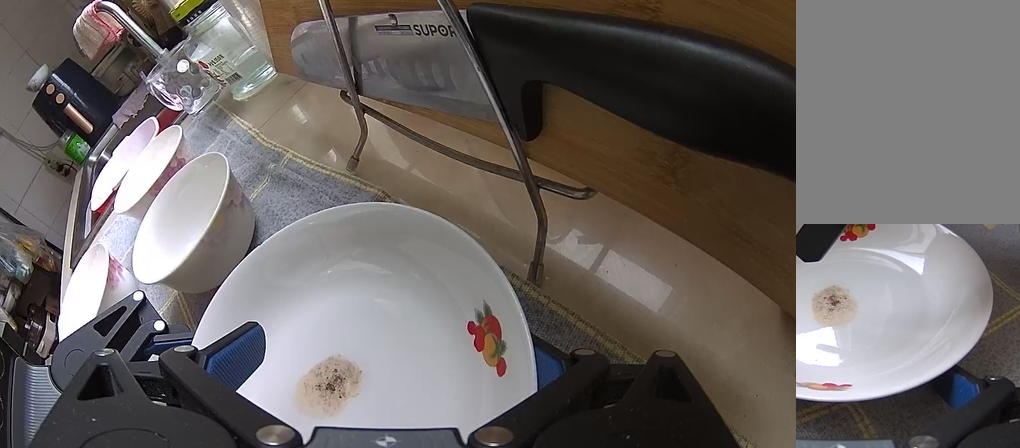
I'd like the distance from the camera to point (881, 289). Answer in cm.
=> 18.7 centimetres
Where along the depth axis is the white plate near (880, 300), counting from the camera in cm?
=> 18.1 centimetres
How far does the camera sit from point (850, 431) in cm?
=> 13.4 centimetres
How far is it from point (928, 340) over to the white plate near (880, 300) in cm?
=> 4.3 centimetres
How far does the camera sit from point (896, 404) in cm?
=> 14.7 centimetres
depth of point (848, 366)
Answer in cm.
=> 14.6 centimetres
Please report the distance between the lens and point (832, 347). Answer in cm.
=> 15.3 centimetres
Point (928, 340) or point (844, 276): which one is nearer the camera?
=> Point (928, 340)
